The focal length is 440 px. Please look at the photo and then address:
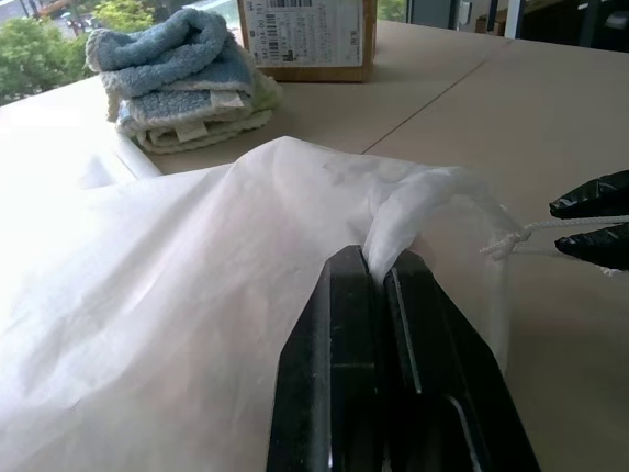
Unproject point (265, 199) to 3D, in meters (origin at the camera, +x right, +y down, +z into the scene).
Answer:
(-0.015, -0.011, 0.136)

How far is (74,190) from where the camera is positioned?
295mm

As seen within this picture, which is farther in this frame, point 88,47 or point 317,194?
point 88,47

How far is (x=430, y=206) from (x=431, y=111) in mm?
327

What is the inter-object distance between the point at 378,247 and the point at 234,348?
4.5 cm

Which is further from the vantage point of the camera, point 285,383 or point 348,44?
point 348,44

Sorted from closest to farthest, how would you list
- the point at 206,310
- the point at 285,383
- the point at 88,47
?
1. the point at 285,383
2. the point at 206,310
3. the point at 88,47

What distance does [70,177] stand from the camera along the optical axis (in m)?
0.311

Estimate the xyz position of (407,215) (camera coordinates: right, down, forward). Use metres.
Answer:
(0.019, -0.004, 0.086)

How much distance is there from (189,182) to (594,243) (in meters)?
0.160

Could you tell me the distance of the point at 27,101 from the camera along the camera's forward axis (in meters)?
0.445

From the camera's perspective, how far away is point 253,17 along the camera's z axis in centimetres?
42.3

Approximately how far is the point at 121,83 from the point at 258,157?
0.781 ft

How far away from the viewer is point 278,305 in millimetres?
111

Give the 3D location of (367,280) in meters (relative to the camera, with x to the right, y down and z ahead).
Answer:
(0.009, 0.008, 0.074)

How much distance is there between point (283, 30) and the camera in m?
0.425

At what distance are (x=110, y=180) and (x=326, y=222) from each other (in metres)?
0.239

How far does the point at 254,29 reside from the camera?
42.9 cm

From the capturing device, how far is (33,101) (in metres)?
0.443

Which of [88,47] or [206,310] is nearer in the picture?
[206,310]

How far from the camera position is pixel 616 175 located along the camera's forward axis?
144 millimetres

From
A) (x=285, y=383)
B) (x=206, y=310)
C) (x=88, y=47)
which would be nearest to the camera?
(x=285, y=383)

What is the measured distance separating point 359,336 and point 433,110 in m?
0.367
